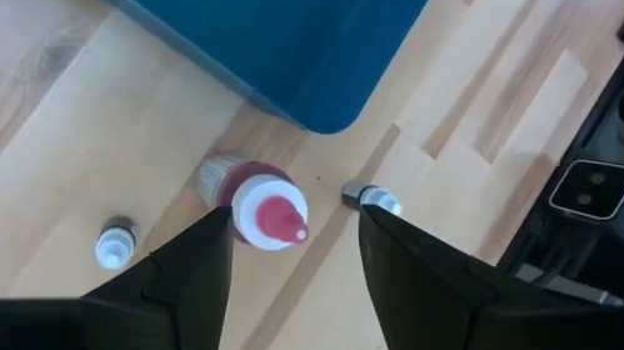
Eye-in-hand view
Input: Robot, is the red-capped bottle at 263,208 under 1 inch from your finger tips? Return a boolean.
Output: false
